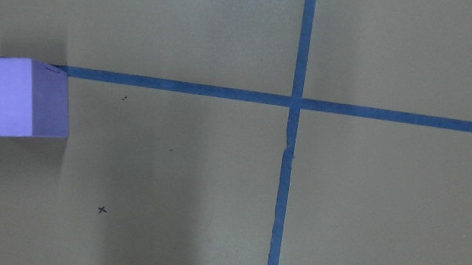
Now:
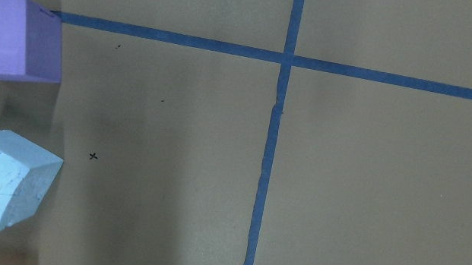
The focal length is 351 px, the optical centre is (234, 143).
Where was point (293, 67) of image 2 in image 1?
[302, 111]
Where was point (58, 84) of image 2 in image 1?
[65, 139]
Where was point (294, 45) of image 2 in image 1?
[302, 88]
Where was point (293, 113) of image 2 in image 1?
[304, 157]
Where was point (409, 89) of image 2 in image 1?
[423, 126]
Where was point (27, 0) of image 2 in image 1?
[33, 61]
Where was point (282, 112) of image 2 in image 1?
[293, 156]
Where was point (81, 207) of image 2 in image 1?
[91, 263]
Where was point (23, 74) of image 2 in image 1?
[30, 134]
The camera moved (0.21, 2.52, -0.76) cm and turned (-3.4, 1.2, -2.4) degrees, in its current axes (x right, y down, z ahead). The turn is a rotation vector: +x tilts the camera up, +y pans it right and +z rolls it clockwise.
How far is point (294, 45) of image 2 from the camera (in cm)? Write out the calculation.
In image 1: (302, 88)
Lens distortion: small
With the camera's turn undone = (302, 88) rotated by (3.4, -1.2, 2.4) degrees = (298, 69)
Parallax in y = 69 - 45 = 24 px
Pixels from centre = 69 - 143 = -74 px
Depth = (focal length * move down - pixels from centre * move ahead) / parallax = (351 * 2.52 - (-74) * (-0.76)) / 24 = (884.52 - 56.24) / 24 = 828.28 / 24 = 34.5 cm
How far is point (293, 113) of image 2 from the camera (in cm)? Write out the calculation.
In image 1: (304, 157)
Lens distortion: small
With the camera's turn undone = (304, 157) rotated by (3.4, -1.2, 2.4) degrees = (296, 139)
Parallax in y = 139 - 113 = 26 px
Pixels from centre = 139 - 143 = -4 px
Depth = (focal length * move down - pixels from centre * move ahead) / parallax = (351 * 2.52 - (-4) * (-0.76)) / 26 = (884.52 - 3.04) / 26 = 881.48 / 26 = 33.9 cm
